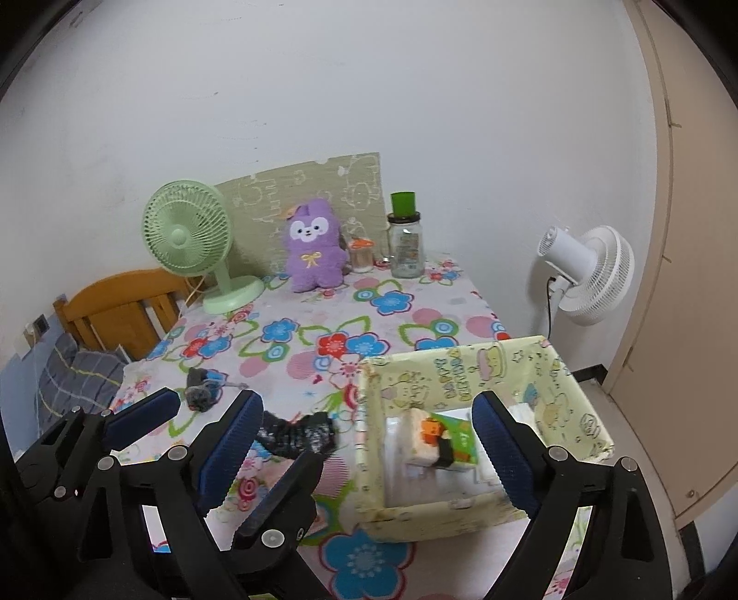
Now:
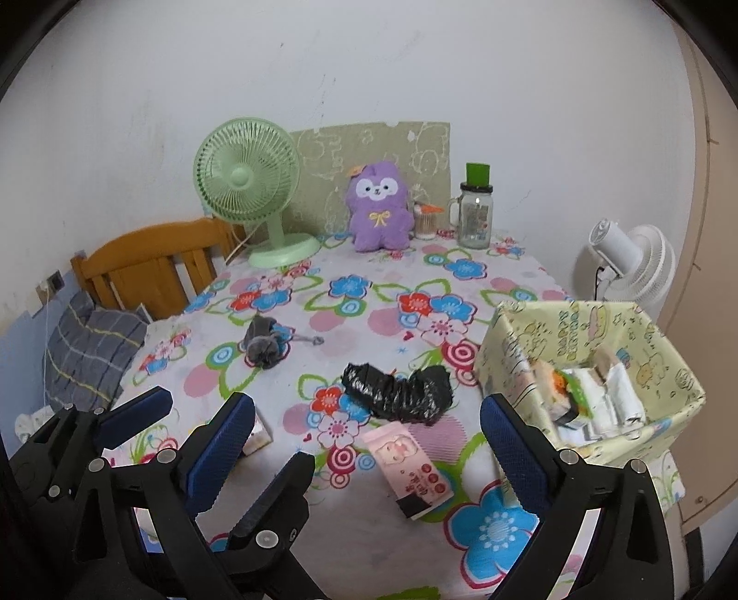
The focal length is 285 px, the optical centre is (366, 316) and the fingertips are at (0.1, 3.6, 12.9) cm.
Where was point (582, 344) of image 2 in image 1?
[475, 385]
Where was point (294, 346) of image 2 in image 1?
[225, 391]
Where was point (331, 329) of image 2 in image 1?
[255, 375]
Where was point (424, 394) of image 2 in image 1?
[306, 438]
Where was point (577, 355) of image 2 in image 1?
[472, 396]
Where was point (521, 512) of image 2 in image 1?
[389, 548]
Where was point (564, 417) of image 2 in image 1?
[436, 465]
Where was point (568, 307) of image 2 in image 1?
[445, 354]
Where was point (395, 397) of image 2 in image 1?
[286, 439]
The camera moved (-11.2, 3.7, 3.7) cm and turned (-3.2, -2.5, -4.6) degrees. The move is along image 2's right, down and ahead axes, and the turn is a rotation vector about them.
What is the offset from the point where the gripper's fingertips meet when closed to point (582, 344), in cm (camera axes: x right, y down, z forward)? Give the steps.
Match in image 1: (475, 385)
Lens distortion: too large to triangulate
Depth by eye: about 24.2 cm
Right of the camera: about 23.3 cm
Down from the camera: about 3.0 cm
From the fingertips = (right, down, depth) - fingertips = (23.3, 3.0, 24.2) - (0.1, 3.6, 12.9) = (23.2, -0.6, 11.3) cm
Would closing now pinch that exact spot? no
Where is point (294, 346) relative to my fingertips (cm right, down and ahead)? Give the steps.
Match in image 1: (225, 391)
Lens distortion: too large to triangulate
Depth by eye: about 36.7 cm
Right of the camera: about -9.5 cm
Down from the camera: about 4.0 cm
From the fingertips = (right, down, depth) - fingertips = (-9.5, 4.0, 36.7) - (0.1, 3.6, 12.9) = (-9.6, 0.4, 23.8) cm
Would closing now pinch that exact spot? no
